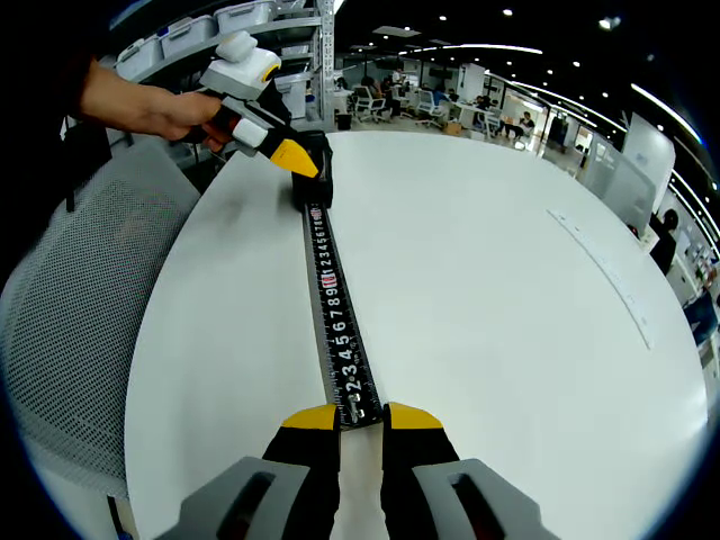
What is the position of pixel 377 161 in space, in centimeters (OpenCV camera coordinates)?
(2.5, -21.5, 36.8)

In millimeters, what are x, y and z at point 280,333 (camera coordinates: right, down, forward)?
(-56, 32, 156)

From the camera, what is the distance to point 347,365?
12.7 cm

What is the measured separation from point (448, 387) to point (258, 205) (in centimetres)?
28.3

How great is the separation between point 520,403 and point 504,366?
0.101ft

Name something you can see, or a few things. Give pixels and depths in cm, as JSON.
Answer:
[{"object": "black tape blade", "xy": [335, 321], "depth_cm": 15.0}]

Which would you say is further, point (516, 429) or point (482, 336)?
point (482, 336)

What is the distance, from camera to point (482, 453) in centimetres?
10.4

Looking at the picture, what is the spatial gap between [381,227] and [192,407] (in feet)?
0.750

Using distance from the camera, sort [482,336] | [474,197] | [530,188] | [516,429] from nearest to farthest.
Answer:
[516,429] < [482,336] < [474,197] < [530,188]

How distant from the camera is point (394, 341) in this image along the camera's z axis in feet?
0.511

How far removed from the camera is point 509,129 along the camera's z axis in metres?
3.312

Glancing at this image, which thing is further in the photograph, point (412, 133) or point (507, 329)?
point (412, 133)

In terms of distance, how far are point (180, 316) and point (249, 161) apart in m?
0.374

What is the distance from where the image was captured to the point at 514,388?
13.1 centimetres

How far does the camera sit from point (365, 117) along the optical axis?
344.5cm

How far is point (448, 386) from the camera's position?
0.135 metres

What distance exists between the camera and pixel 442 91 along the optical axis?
3289 mm
